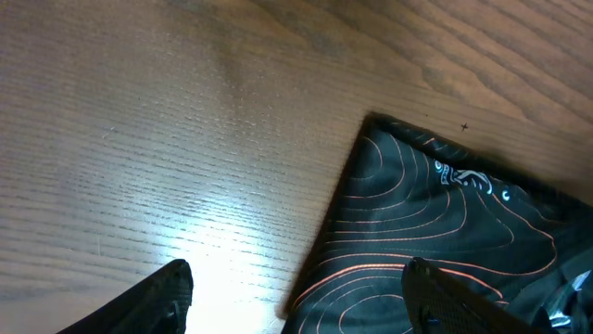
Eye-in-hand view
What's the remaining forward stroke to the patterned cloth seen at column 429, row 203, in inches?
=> 4.8 inches along the approach axis.
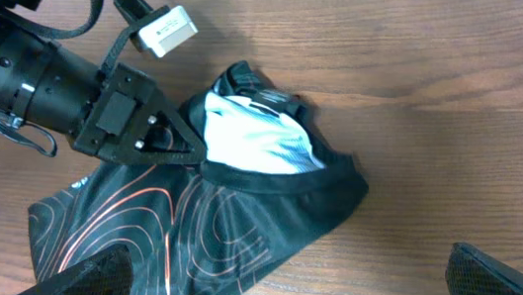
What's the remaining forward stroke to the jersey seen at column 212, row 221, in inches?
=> 5.9 inches along the approach axis.
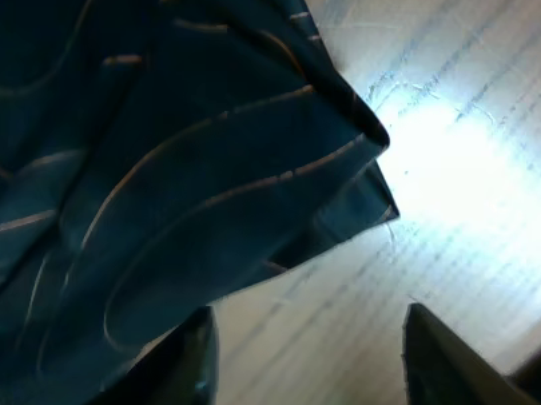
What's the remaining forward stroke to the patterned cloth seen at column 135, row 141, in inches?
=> 1.5 inches along the approach axis.
